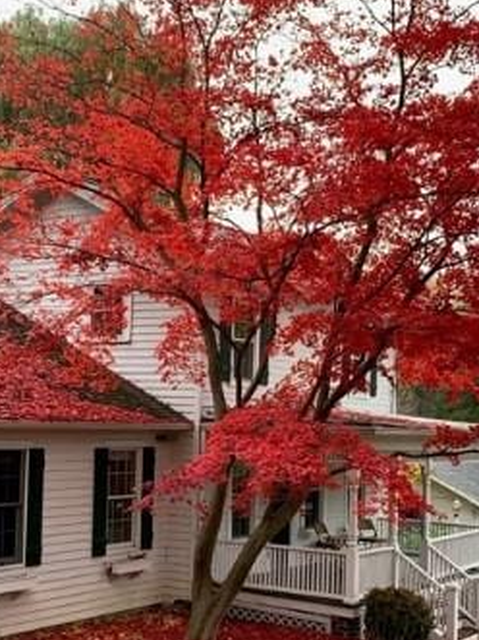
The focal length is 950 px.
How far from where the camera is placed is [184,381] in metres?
16.3

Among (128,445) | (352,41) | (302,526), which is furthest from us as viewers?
(302,526)

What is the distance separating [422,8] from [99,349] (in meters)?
7.35

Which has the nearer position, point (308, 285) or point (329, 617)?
point (308, 285)

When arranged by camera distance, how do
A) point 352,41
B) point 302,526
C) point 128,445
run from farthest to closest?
point 302,526 → point 128,445 → point 352,41

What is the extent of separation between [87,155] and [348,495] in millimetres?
8900

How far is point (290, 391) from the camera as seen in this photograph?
13831 millimetres

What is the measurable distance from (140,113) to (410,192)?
387 centimetres

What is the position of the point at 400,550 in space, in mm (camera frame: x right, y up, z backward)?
(2794, -3986, -16454)

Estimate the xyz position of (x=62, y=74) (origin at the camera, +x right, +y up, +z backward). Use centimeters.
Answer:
(-240, 326, -1320)

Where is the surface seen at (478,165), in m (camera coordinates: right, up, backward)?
(2.51, 1.60, -10.77)

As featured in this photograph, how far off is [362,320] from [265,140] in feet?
8.13

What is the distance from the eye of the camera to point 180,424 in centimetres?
1555

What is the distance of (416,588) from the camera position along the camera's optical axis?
1619cm

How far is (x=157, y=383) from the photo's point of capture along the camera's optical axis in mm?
16542

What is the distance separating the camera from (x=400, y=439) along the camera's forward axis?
18.8m

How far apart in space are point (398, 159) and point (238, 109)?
244cm

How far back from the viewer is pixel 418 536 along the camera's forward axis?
18.7 metres

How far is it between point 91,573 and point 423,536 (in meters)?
6.27

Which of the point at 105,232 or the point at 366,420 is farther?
the point at 366,420

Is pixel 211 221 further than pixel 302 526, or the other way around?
pixel 302 526

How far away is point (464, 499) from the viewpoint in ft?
77.1

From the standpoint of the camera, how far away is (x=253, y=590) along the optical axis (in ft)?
51.6
